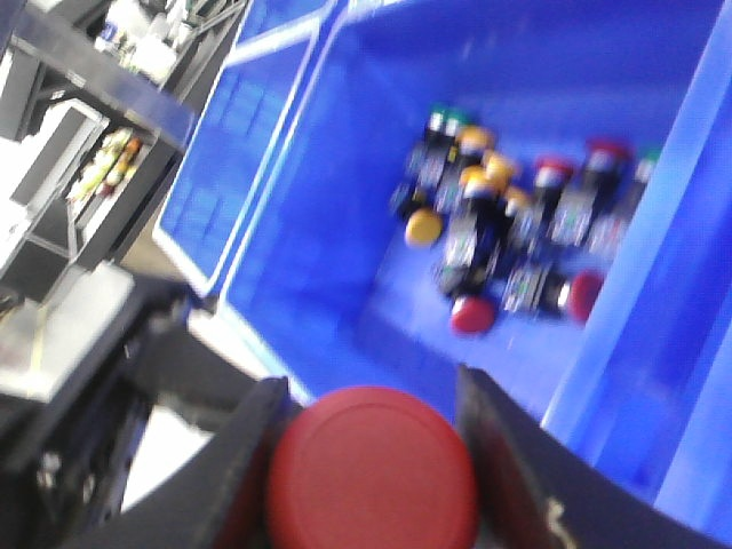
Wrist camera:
**Please report the distance between the lens and the point at x=70, y=502. A rough figure will do.**
15 cm.

**I'm checking: the point at x=432, y=80 further than 30 cm from the camera?**
Yes.

**What is the distance between the camera and the point at x=212, y=408? A rough figure will do.**
17 cm.

